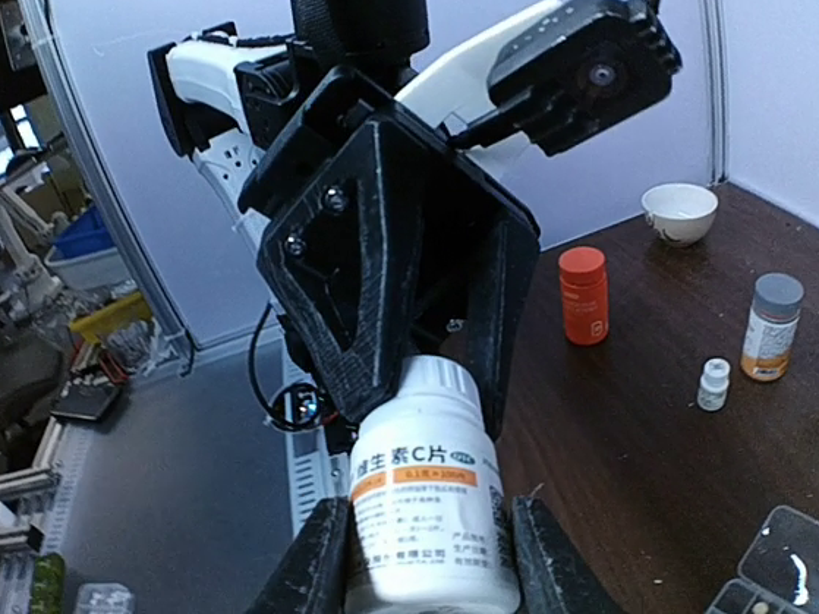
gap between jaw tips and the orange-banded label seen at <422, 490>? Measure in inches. 0.6 in
